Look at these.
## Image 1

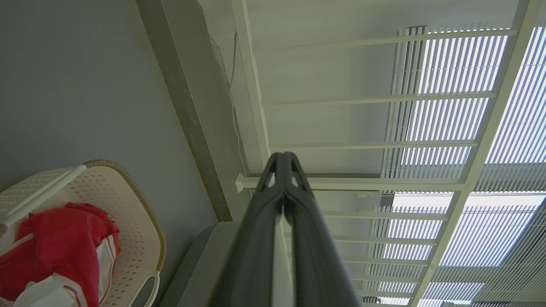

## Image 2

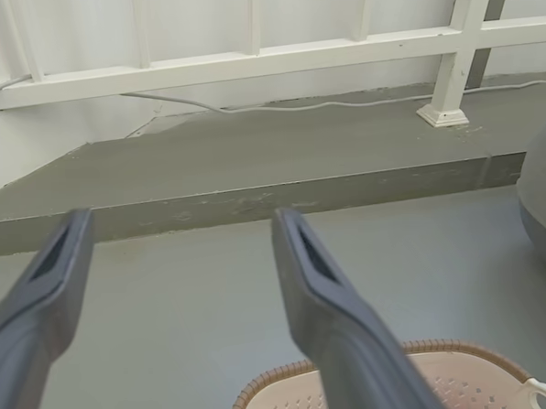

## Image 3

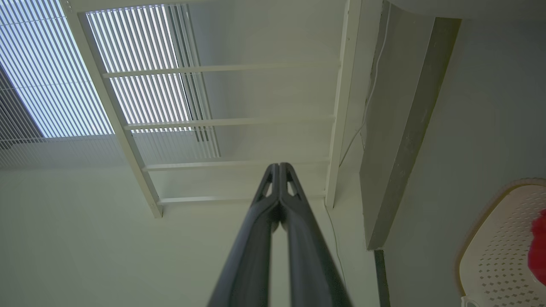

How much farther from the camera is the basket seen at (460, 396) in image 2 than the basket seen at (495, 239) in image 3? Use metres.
0.160 m
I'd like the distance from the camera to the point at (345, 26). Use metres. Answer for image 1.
approx. 0.766 m
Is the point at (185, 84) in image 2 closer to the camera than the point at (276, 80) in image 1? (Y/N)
Y
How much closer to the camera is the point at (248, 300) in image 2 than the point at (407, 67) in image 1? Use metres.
0.105 m
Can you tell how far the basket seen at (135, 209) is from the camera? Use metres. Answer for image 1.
approx. 0.435 m
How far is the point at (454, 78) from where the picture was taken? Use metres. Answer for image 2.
approx. 0.921 m
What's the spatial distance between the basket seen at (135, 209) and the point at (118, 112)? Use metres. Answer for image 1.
approx. 0.245 m
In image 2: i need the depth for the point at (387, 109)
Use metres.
approx. 1.023 m
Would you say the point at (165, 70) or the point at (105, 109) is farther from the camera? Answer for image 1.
the point at (165, 70)
